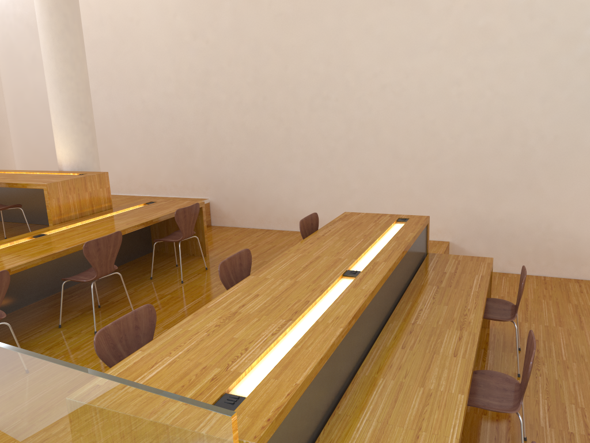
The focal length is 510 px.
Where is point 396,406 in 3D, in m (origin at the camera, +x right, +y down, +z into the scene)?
(0.44, 0.80, 2.22)

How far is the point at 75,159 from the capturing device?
5.46 m

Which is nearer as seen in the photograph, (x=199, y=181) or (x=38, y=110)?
(x=199, y=181)

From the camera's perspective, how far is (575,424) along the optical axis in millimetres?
3000

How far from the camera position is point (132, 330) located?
2.34 metres

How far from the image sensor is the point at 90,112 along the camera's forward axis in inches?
218

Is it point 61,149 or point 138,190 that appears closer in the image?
point 61,149

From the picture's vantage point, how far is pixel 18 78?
25.7 feet

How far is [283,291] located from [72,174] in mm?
3412

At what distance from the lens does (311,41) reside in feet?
19.3

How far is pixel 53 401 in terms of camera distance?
1789mm

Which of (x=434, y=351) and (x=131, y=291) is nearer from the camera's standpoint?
(x=434, y=351)

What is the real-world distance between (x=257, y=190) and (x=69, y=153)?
2263 mm

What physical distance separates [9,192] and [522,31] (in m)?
5.76

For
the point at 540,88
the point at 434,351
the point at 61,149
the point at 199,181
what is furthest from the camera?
the point at 199,181

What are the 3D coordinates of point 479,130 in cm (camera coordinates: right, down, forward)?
(194, -95, 538)

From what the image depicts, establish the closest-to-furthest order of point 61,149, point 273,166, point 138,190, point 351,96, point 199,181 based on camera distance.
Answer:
point 61,149
point 351,96
point 273,166
point 199,181
point 138,190

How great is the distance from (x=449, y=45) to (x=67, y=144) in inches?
163

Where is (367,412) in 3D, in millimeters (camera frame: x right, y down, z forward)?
(310, 818, 2189)

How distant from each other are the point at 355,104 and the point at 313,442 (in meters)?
4.44

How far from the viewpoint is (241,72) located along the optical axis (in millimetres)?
6317

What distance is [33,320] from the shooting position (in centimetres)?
405

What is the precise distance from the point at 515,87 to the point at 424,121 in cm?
95
